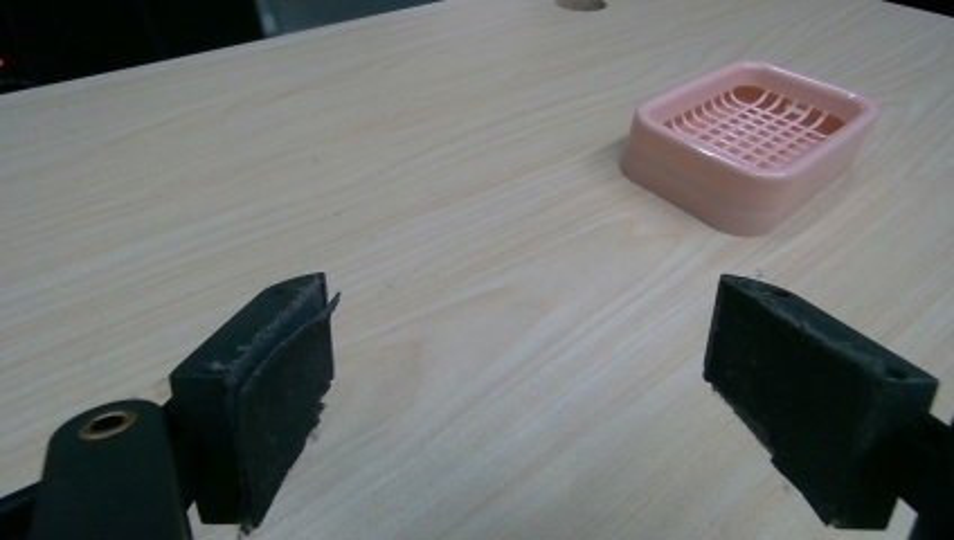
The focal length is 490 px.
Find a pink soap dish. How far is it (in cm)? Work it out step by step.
Pixel: (743, 140)
Edge pixels: (637, 111), (835, 177)
Apparent size = sqrt((835 - 637)**2 + (177 - 111)**2) = 209 px
Actual size ~ 10.7 cm
Distance = focal length * actual size / apparent size = 490 * 10.7 / 209 = 25.1 cm
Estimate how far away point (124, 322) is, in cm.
19.9
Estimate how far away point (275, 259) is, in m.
0.225
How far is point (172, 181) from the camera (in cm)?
26.6
